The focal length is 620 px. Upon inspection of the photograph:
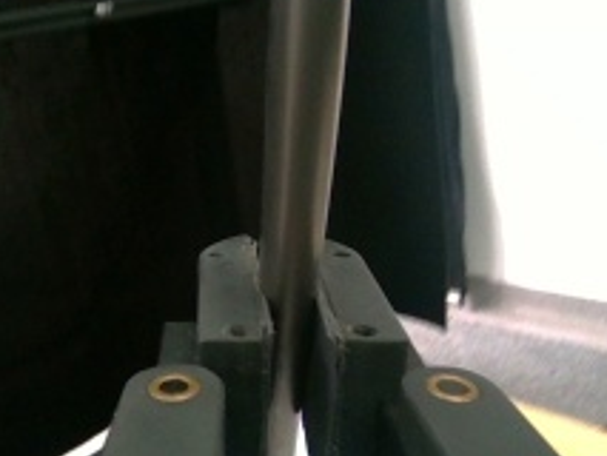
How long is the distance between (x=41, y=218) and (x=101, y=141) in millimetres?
211

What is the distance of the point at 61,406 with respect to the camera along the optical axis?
128.1 centimetres

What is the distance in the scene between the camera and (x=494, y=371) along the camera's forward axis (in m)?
1.728

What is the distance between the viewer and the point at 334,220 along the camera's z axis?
5.389ft

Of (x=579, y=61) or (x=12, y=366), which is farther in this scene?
(x=579, y=61)

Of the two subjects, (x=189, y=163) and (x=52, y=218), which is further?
(x=189, y=163)

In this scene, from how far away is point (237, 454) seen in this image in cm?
8.0

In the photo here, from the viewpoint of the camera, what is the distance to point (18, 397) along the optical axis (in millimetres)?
1207

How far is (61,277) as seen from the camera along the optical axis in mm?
1255

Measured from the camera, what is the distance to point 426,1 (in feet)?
4.389

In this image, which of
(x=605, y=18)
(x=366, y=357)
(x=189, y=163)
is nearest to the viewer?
(x=366, y=357)

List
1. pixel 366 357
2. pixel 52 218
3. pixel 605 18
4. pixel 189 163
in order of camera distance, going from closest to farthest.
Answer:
1. pixel 366 357
2. pixel 52 218
3. pixel 189 163
4. pixel 605 18

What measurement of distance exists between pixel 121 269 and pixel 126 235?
7.9 centimetres

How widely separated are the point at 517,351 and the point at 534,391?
19.7cm

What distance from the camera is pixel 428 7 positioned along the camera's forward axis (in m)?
1.340

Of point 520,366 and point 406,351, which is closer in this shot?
point 406,351

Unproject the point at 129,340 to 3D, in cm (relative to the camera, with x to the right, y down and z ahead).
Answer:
(-40.6, 26.3, 139.2)

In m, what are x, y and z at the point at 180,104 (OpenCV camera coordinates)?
(-0.290, -0.290, 1.437)

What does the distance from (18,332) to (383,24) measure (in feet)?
3.339

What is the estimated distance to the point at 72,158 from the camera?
1.249 m

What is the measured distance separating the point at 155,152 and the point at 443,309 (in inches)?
31.36

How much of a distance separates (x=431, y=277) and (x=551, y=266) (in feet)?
1.822

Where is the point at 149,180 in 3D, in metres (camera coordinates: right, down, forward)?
(-0.355, -0.107, 1.390)
